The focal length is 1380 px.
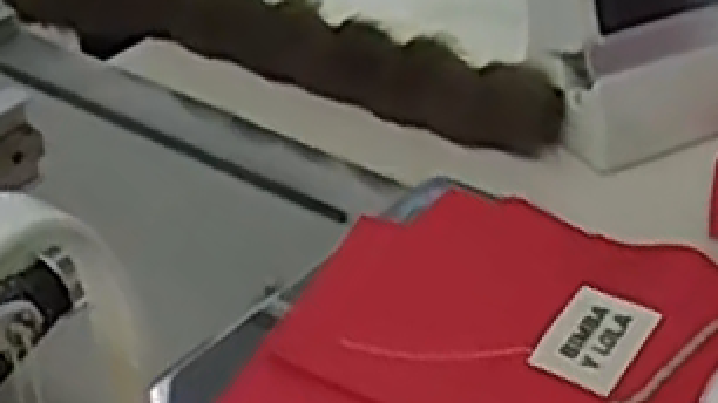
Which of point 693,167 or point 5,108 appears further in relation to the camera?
point 693,167

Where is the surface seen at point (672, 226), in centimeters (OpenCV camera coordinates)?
(15.1, 1.2, 66.4)

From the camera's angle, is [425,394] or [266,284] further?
[266,284]

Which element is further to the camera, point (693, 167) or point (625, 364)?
point (693, 167)

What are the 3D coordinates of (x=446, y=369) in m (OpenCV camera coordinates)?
(0.034, 0.065, 0.532)

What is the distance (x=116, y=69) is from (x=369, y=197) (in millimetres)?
195

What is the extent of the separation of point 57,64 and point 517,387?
380mm

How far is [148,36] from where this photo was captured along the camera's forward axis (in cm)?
79.6

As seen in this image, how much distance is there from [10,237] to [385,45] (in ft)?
1.85

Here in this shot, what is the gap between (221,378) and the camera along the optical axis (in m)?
0.52

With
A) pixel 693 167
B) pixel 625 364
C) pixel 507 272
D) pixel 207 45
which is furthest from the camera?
pixel 207 45

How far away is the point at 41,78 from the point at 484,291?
32.0 centimetres

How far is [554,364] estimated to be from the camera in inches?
20.63

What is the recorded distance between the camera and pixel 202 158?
680 mm

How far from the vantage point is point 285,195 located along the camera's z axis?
658mm

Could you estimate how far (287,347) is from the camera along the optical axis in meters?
0.54

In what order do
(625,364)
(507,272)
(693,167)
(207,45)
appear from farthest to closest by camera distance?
(207,45) > (693,167) > (507,272) > (625,364)

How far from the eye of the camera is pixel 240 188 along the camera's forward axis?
657mm

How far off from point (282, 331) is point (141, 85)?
251 mm

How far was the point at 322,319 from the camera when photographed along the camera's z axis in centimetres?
55.8

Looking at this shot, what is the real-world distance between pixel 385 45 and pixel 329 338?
0.22 meters

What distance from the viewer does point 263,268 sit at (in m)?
0.61

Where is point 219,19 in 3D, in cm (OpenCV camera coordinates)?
(-7.8, -10.1, 77.3)
